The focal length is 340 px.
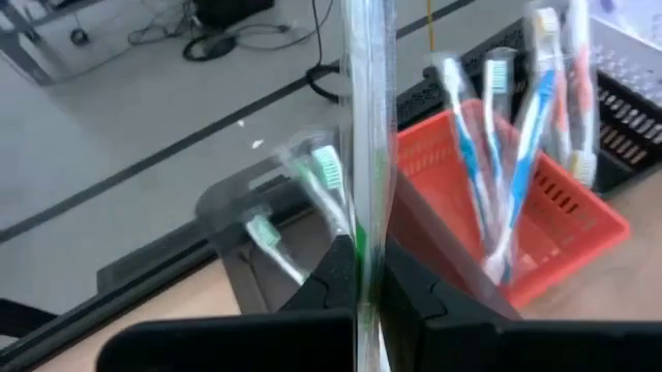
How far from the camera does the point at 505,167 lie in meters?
0.251

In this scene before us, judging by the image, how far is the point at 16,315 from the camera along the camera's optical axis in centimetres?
28.3

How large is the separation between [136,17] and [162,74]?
31.48 inches

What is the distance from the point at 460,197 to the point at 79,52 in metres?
2.741

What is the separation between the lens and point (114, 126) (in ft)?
5.635

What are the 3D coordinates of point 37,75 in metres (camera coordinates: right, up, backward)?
(-1.839, 0.706, -2.060)

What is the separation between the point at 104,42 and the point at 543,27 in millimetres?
2682

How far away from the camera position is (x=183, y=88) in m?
1.819

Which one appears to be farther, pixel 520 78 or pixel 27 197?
pixel 27 197

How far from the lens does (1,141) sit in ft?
5.776

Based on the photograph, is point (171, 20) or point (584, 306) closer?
point (584, 306)

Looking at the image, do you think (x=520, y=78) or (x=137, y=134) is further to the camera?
(x=137, y=134)

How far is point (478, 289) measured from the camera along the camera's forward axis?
0.618 feet

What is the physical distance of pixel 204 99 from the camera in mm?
1741

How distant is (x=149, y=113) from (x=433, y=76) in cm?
179.5

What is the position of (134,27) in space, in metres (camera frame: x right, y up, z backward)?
(-1.351, 1.103, -2.253)

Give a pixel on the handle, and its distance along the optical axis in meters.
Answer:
(364,243), 0.091 meters

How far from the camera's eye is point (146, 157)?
1.565 meters
